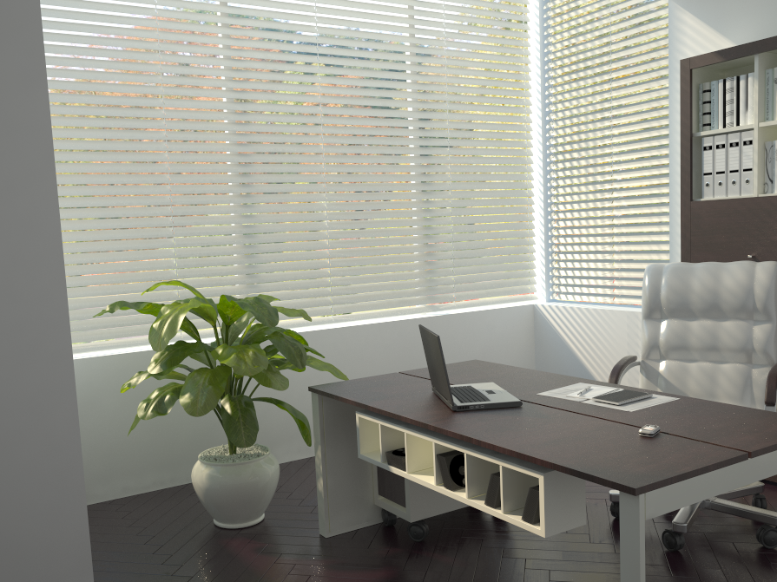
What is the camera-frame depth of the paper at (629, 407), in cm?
291.2
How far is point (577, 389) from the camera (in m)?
3.103
